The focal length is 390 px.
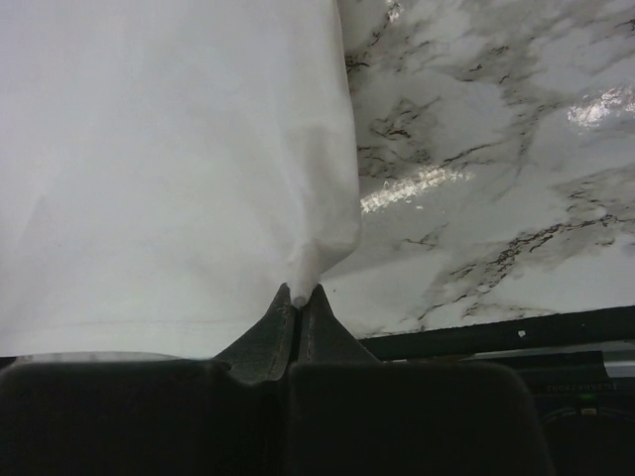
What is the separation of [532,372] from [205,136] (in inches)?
9.31

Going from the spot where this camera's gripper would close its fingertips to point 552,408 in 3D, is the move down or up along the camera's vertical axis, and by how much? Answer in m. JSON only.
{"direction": "down", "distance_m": 0.074}

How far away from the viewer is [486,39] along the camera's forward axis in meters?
0.156

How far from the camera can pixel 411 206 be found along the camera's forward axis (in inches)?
8.13

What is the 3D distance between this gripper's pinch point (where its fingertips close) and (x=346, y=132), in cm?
8.2

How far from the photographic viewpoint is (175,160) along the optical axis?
9.77 inches

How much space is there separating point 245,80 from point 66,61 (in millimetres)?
148

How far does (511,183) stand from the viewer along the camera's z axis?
179mm

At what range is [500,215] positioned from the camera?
189 mm

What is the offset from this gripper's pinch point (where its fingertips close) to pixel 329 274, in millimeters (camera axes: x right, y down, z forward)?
(12, 2, 105)

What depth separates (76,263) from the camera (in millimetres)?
339

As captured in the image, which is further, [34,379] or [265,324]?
[265,324]

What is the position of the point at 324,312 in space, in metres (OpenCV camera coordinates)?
(0.001, 0.020, 0.109)

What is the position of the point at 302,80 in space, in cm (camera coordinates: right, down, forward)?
(-0.9, -7.5, 18.4)

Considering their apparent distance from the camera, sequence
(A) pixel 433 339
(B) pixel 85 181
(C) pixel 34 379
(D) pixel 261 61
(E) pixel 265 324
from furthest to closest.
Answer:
(B) pixel 85 181, (A) pixel 433 339, (D) pixel 261 61, (E) pixel 265 324, (C) pixel 34 379

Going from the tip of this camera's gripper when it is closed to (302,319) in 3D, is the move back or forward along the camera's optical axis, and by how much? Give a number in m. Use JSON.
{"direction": "back", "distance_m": 0.045}

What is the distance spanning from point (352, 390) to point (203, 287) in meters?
0.266

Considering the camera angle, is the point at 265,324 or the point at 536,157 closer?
the point at 265,324

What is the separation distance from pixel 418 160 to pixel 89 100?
0.736 ft

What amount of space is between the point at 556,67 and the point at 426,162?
0.211 ft

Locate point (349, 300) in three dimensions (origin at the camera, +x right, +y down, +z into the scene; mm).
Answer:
(20, 40, 258)

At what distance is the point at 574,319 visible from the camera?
7.83 inches

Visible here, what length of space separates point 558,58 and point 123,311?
0.346 meters

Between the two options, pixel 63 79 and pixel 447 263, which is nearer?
pixel 447 263

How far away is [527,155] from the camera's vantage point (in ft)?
0.559

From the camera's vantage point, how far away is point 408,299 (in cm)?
23.7

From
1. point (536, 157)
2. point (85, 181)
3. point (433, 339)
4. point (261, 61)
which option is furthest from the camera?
point (85, 181)
